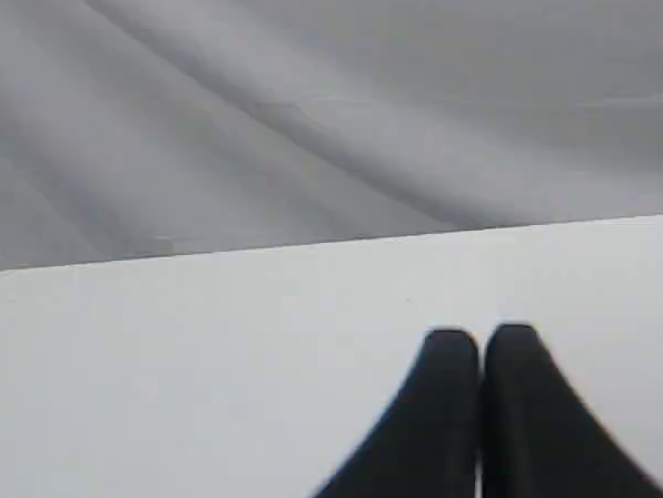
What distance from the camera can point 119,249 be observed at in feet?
4.323

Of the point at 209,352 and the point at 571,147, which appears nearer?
the point at 209,352

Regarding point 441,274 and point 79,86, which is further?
point 79,86

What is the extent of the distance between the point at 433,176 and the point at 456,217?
6.7 cm

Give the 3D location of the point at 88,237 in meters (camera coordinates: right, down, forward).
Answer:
(-0.299, -0.016, 1.310)

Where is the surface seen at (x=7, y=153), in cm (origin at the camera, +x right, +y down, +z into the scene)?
(-38.1, -11.7, 125.7)

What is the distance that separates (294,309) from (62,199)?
0.715 metres

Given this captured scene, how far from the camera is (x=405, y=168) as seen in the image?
125.6 centimetres

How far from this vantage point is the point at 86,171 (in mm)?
1266

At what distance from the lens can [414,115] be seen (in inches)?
47.97

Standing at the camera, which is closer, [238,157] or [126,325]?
[126,325]

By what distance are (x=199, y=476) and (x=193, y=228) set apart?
820 mm

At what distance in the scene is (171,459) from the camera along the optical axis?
519 millimetres

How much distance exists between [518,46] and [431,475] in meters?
1.137

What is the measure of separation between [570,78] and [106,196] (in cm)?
58.8

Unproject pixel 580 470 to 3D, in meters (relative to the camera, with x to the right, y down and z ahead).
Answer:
(0.021, 0.018, 0.083)

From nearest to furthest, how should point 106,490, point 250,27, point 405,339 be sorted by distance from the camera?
point 106,490 → point 405,339 → point 250,27

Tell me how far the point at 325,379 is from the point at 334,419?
0.123 feet

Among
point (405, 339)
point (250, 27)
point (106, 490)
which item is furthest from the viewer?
point (250, 27)

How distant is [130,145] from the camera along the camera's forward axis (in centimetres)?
124.8

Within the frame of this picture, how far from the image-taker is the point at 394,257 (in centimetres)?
69.1

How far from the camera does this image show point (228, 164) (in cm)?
125.8

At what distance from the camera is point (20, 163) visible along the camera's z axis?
49.72 inches
